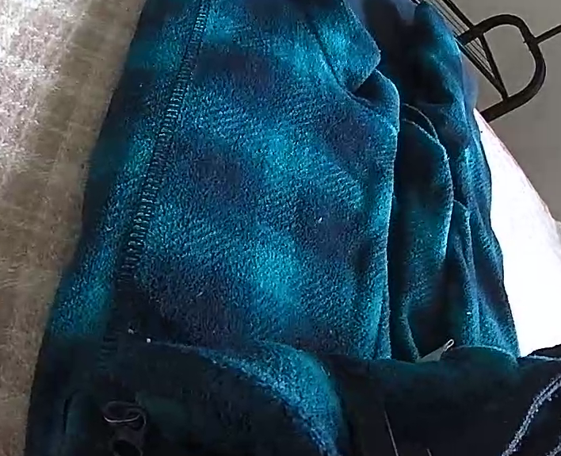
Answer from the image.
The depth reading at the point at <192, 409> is 3.5 inches.
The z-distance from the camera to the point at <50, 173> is 6.5 inches.
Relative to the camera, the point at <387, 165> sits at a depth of 9.3 inches.
